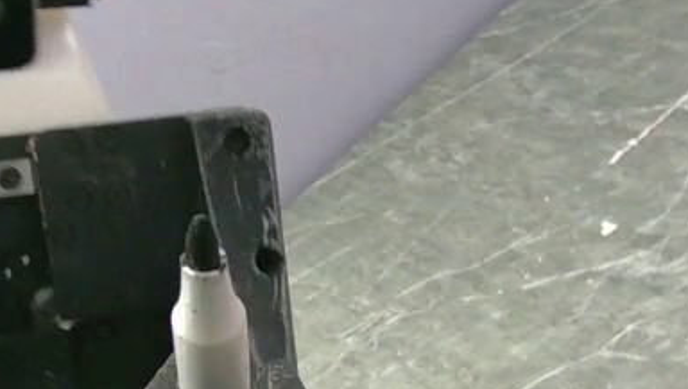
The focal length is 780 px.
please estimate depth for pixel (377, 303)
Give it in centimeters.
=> 61.9cm.
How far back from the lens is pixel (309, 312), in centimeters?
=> It's 65.8cm away.
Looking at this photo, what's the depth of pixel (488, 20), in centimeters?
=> Maybe 85.6cm.
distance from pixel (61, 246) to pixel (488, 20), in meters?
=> About 0.733m apart.
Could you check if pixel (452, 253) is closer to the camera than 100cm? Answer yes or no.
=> yes
